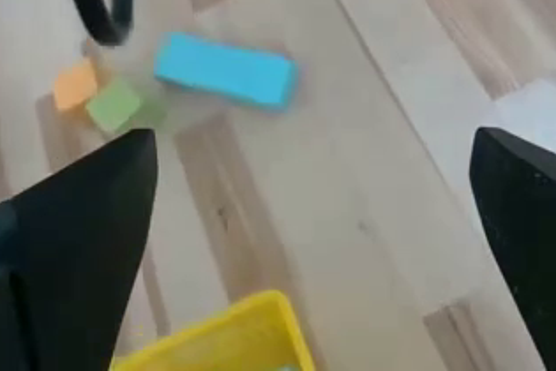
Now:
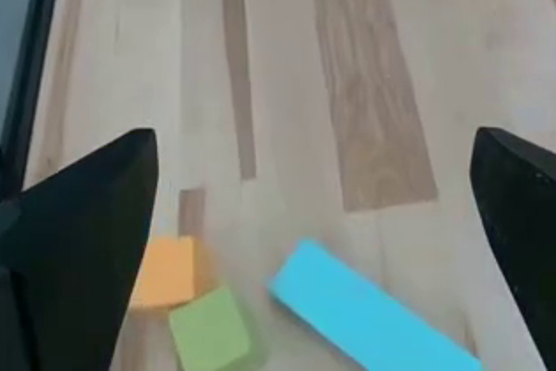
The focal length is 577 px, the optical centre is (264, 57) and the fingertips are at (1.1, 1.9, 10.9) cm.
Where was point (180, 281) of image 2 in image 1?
[88, 85]
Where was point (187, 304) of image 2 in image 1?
[95, 96]
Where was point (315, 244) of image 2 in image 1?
[179, 34]
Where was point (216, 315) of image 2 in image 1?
[116, 94]
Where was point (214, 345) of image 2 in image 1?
[119, 110]
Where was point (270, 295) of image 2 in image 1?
[158, 80]
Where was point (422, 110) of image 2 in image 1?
out of view
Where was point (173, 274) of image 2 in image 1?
[82, 83]
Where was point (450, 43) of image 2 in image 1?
out of view
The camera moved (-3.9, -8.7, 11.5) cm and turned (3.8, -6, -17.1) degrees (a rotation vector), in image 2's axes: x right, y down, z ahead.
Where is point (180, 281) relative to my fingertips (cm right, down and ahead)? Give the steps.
In image 1: (88, 85)
Lens distortion: small
With the camera's turn undone = (88, 85) rotated by (-3.8, 6, 17.1) degrees = (145, 79)
Disparity in y = 79 − 281 = -202 px
Pixels from centre = 79 − 57 = 22 px
Depth = (focal length × move down − pixels from centre × move ahead) ÷ disparity = (577 × (-8.7) − 22 × 11.5) ÷ (-202) = (-5019.9 − 253) ÷ (-202) = -5272.9 ÷ (-202) = 26.1 cm
Right of the camera = (x − centre x) × depth ÷ focal length = (180 − 264) × 26.1 ÷ 577 = -3.8 cm
Down from the camera = (y − centre y) × depth ÷ focal length = (281 − 57) × 26.1 ÷ 577 = 10.1 cm
From the fingertips = (right, down, depth) − fingertips = (-3.8, 10.1, 26.1) − (1.1, 1.9, 10.9) = (-4.9, 8.2, 15.2) cm
Would the fingertips close on that exact spot? no
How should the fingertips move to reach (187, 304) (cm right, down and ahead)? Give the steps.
In image 1: (95, 96)
Lens distortion: small
With the camera's turn undone = (95, 96) rotated by (-3.8, 6, 17.1) degrees = (148, 91)
Disparity in y = 91 − 304 = -213 px
Pixels from centre = 91 − 57 = 34 px
Depth = (focal length × move down − pixels from centre × move ahead) ÷ disparity = (577 × (-8.7) − 34 × 11.5) ÷ (-213) = (-5019.9 − 391) ÷ (-213) = -5410.9 ÷ (-213) = 25.4 cm
Right of the camera = (x − centre x) × depth ÷ focal length = (187 − 264) × 25.4 ÷ 577 = -3.4 cm
Down from the camera = (y − centre y) × depth ÷ focal length = (304 − 57) × 25.4 ÷ 577 = 10.9 cm
From the fingertips = (right, down, depth) − fingertips = (-3.4, 10.9, 25.4) − (1.1, 1.9, 10.9) = (-4.5, 9.0, 14.5) cm
Would the fingertips close on that exact spot? no
